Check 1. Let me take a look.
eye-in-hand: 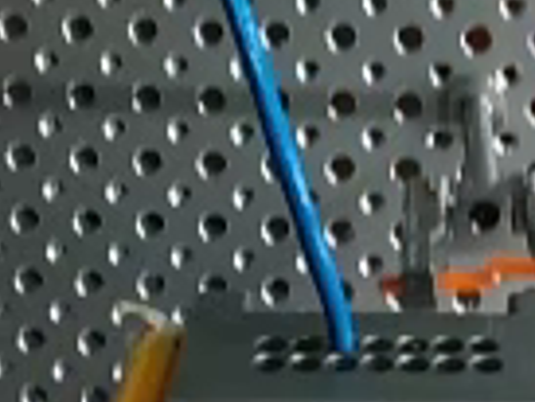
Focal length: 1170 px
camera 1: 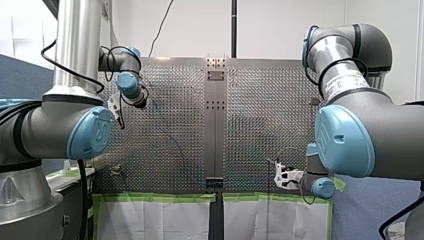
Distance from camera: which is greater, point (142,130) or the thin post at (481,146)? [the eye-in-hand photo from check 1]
point (142,130)
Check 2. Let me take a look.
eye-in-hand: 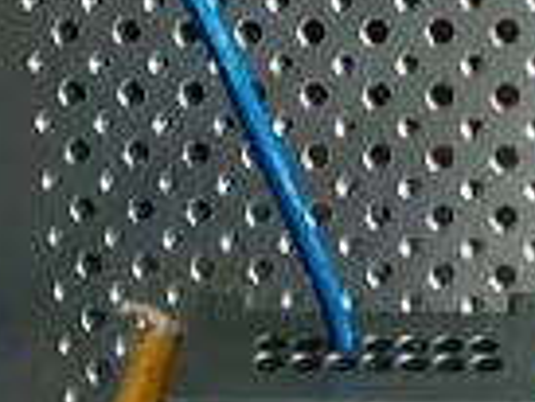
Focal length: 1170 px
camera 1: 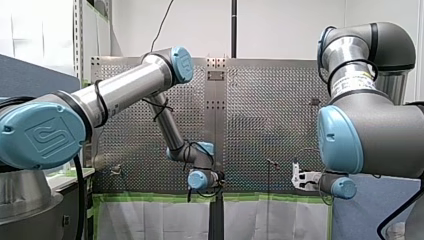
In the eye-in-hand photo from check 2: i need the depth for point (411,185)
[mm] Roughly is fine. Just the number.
375
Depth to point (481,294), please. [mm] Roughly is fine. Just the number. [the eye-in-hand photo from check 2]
377
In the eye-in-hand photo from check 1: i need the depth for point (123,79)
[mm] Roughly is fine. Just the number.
361
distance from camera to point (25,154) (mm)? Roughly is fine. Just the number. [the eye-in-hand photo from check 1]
377
